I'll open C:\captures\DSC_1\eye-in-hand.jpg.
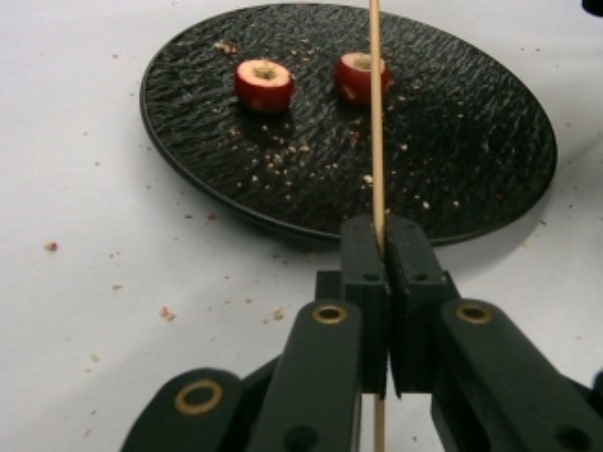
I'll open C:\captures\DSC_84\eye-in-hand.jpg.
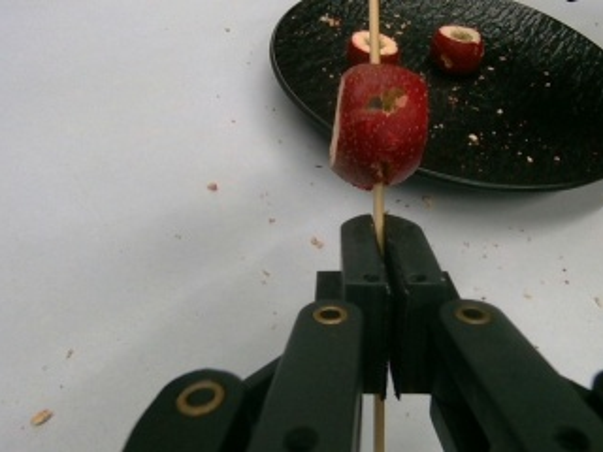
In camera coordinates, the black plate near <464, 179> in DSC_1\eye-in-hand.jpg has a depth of 185 millimeters.
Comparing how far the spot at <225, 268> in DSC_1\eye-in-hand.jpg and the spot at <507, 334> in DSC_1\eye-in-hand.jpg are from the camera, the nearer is the spot at <507, 334> in DSC_1\eye-in-hand.jpg.
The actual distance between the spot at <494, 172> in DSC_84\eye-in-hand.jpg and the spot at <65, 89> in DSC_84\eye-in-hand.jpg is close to 222 millimeters.
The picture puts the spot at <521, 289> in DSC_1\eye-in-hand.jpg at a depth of 163 millimeters.
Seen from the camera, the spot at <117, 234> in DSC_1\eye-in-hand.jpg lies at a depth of 168 millimeters.
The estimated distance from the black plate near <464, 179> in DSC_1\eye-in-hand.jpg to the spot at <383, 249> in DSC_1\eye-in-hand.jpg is 110 millimeters.
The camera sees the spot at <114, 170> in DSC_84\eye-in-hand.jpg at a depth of 191 millimeters.
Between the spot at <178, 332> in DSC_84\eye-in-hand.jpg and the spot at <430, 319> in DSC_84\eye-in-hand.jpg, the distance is 99 millimeters.
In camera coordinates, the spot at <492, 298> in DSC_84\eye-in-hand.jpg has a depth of 155 millimeters.
